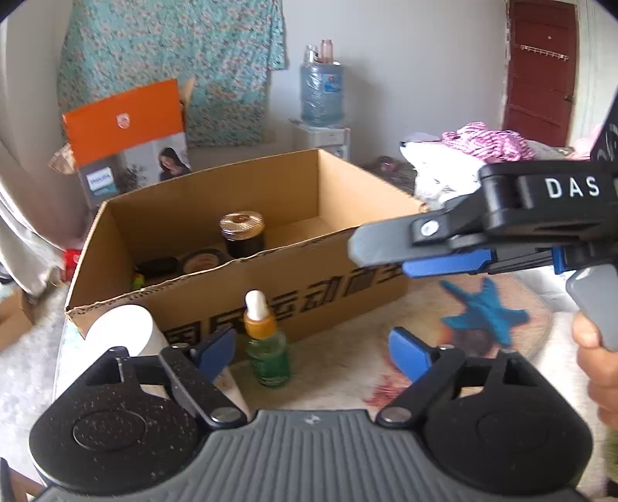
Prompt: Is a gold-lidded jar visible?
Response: Yep

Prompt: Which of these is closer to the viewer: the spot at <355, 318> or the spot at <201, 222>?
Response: spot at <355, 318>

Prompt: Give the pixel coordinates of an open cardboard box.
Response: <336, 294>

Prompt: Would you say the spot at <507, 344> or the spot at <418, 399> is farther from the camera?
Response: spot at <507, 344>

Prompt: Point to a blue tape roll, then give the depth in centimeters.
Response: No blue tape roll visible

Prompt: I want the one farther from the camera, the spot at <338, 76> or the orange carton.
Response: spot at <338, 76>

